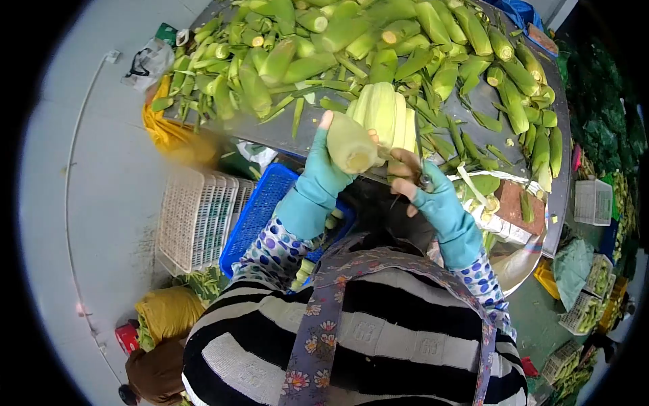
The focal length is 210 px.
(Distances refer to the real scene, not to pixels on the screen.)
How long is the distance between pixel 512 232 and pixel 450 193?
47.5cm

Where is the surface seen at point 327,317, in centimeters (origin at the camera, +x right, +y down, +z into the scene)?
(-0.7, 10.1, 16.4)

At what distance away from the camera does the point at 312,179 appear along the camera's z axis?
0.335 meters

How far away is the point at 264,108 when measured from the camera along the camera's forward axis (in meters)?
0.632

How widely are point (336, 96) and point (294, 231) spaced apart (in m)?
0.470

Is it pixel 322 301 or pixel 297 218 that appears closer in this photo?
pixel 322 301

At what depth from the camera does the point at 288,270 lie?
13.61 inches

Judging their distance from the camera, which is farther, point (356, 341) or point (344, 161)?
point (344, 161)

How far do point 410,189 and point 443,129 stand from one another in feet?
1.271

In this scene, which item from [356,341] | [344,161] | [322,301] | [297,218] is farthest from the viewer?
[297,218]

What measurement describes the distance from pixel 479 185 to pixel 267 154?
4.080 ft

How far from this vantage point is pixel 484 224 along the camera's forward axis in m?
0.513

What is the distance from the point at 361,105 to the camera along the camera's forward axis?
469 mm

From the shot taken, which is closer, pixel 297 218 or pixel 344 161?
pixel 344 161

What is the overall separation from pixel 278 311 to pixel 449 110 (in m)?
0.676

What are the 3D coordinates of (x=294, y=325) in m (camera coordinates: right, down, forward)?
(-0.036, 0.106, 0.155)

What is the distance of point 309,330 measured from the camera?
15.1 cm

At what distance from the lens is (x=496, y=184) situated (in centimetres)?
45.9

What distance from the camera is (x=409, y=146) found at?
1.636ft

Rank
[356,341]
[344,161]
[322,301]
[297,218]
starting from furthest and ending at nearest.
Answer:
[297,218], [344,161], [322,301], [356,341]

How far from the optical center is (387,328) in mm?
156

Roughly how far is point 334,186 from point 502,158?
0.548 m

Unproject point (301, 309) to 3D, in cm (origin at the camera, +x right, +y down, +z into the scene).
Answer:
(-3.2, 10.0, 17.5)
